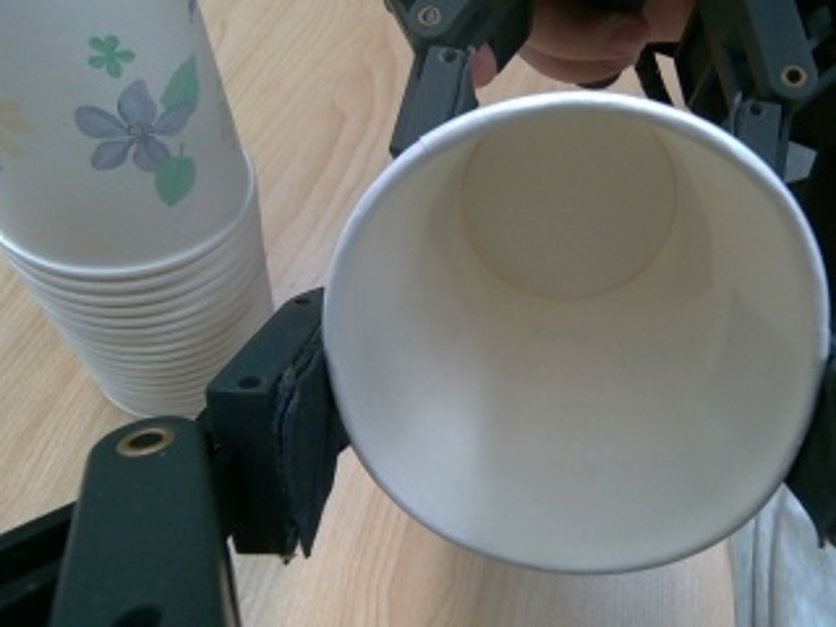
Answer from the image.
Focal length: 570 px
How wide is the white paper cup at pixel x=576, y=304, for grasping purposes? Probably around 6.8 cm.
